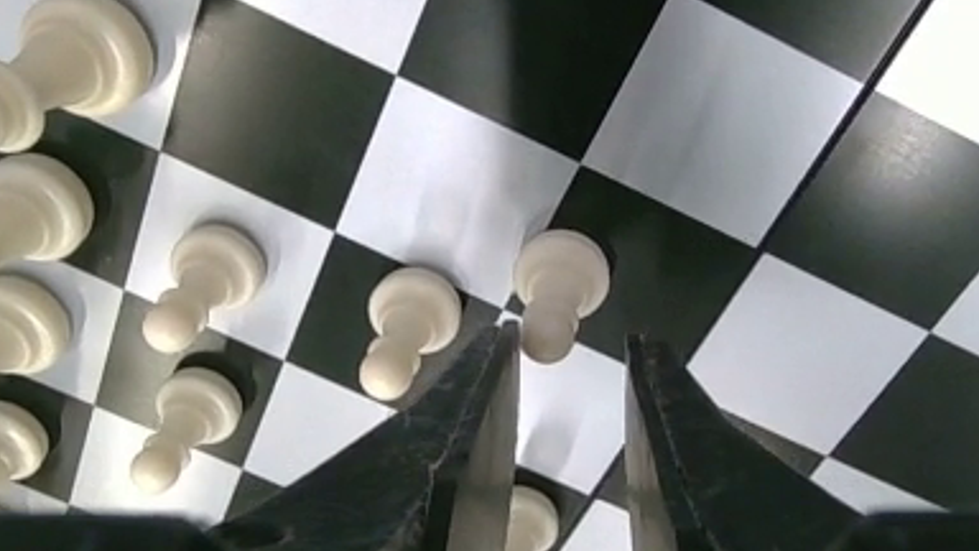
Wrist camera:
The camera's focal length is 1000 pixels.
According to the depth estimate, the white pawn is 15.6 cm from the camera.
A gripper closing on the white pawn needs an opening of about 1.4 cm.
